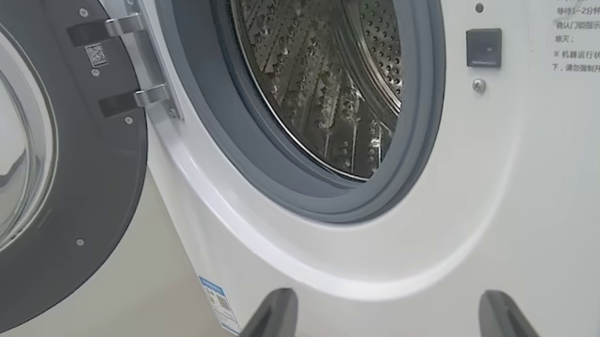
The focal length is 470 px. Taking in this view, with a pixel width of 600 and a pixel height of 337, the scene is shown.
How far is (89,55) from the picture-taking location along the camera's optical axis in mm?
509

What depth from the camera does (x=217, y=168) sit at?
55.8 cm

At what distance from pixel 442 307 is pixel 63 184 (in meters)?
0.398

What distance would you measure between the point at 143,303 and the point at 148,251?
0.181 meters

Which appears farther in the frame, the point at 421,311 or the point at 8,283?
the point at 8,283

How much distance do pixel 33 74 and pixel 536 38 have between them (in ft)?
1.450

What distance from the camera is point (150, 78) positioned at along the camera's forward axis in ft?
1.782

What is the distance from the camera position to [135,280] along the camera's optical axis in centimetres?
98.3

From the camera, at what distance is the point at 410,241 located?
1.241 ft

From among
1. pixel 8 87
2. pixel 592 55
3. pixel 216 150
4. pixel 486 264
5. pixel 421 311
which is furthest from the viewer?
pixel 216 150

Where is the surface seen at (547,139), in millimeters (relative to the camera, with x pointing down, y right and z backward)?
(-17, 133, -239)

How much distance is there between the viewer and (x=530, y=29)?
227 millimetres

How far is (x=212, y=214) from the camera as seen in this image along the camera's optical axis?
0.582 metres

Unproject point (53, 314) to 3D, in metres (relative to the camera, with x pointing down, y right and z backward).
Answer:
(0.284, -0.473, -0.943)

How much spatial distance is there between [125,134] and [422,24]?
0.365m

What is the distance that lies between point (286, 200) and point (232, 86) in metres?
0.147

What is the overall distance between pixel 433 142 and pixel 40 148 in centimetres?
38.7

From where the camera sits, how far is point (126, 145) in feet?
1.775

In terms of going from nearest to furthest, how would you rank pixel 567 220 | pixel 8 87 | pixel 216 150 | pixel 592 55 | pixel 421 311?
pixel 592 55
pixel 567 220
pixel 421 311
pixel 8 87
pixel 216 150

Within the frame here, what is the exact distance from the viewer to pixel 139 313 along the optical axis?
0.877m

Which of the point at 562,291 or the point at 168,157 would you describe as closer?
the point at 562,291

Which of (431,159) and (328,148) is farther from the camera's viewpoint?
(328,148)

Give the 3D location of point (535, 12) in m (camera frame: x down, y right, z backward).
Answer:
(-0.077, 0.114, -0.221)
